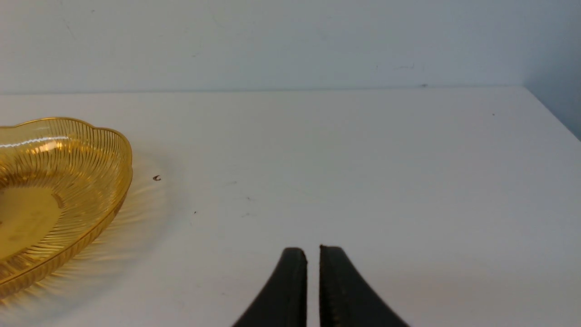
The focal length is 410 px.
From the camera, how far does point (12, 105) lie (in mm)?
544

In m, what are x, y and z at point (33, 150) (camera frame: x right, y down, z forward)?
(-0.268, -0.021, 0.417)

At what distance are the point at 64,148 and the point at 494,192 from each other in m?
0.423

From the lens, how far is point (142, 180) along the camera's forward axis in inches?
16.02

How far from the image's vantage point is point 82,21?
1.698 feet

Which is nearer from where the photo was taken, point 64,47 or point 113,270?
point 113,270

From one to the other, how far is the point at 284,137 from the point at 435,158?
0.542 ft

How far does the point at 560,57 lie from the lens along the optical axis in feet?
1.800

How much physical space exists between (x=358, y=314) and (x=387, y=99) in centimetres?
49.0

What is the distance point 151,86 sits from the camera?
569 millimetres

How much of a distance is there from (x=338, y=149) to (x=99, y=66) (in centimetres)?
34.6

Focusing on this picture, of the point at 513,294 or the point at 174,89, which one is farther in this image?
the point at 174,89

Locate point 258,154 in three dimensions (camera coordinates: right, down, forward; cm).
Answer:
(-4.3, -1.8, 44.1)

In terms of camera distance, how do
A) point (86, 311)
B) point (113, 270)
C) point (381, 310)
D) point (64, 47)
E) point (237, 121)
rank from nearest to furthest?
point (381, 310)
point (86, 311)
point (113, 270)
point (237, 121)
point (64, 47)

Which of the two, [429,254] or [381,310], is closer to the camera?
[381,310]

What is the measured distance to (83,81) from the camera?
565mm

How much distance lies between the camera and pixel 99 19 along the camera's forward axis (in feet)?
1.694

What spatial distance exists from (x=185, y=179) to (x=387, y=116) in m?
0.254

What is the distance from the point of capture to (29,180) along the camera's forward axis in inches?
15.75

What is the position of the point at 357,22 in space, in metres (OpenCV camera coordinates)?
(0.074, -0.187, 0.518)

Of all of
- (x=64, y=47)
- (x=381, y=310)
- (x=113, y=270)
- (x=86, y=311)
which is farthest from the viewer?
(x=64, y=47)

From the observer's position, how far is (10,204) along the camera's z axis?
0.374 m

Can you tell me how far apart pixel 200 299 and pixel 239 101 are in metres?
0.312
